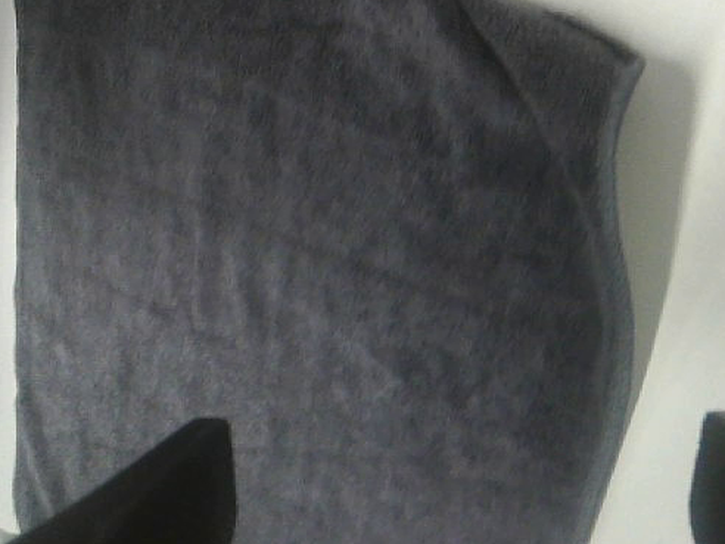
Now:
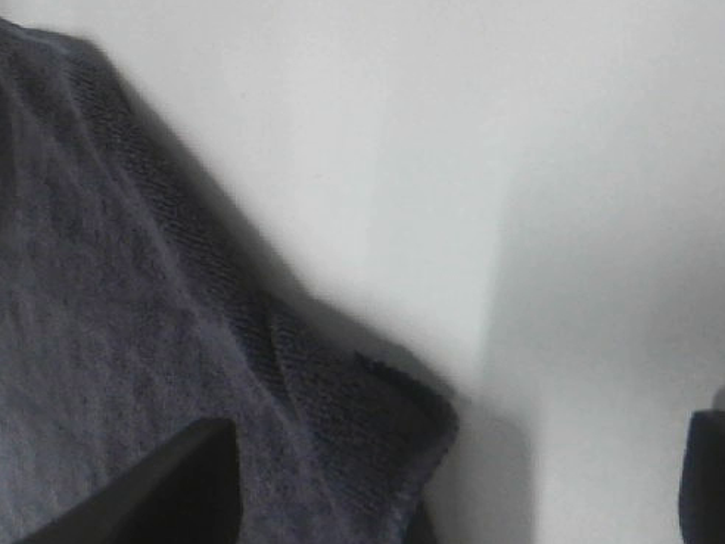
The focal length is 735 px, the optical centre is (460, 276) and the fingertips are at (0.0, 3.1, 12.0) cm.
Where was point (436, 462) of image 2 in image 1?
[635, 80]
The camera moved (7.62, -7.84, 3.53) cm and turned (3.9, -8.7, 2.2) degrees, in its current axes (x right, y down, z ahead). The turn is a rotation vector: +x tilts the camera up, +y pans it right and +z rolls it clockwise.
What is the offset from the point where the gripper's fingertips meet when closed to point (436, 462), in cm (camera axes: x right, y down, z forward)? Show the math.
In image 1: (635, 80)
Lens distortion: small
With the camera's turn undone = (635, 80) rotated by (-3.9, 8.7, -2.2) degrees = (747, 116)
Parallax in y = 116 − 462 = -346 px
Pixels from centre = 116 − 276 = -160 px
Depth = (focal length × move down − pixels from centre × move ahead) ÷ parallax = (735 × (-7.84) − (-160) × 3.53) ÷ (-346) = (-5762.4 − (-564.8)) ÷ (-346) = -5197.6 ÷ (-346) = 15.0 cm
Right of the camera = (x − centre x) × depth ÷ focal length = (436 − 460) × 15.0 ÷ 735 = -0.5 cm
Down from the camera = (y − centre y) × depth ÷ focal length = (462 − 276) × 15.0 ÷ 735 = 3.8 cm
Offset = (right, down, depth) − fingertips = (-0.5, 3.8, 15.0) − (0.0, 3.1, 12.0) = (-0.5, 0.7, 3.0) cm
If I closed now, would that point be between the fingertips? no
